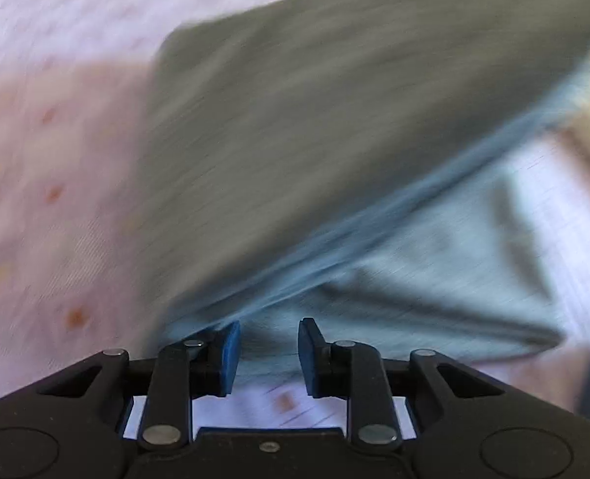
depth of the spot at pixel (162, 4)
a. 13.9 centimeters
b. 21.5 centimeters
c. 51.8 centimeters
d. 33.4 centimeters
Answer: d
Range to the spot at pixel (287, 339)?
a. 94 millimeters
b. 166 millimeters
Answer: b
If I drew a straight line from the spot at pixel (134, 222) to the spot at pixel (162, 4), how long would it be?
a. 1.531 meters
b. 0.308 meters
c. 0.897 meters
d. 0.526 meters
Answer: b
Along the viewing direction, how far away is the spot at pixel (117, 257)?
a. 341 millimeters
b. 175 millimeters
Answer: b
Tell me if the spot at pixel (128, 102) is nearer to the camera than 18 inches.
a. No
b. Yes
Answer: b
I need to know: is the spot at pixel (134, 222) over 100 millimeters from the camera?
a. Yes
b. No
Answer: a
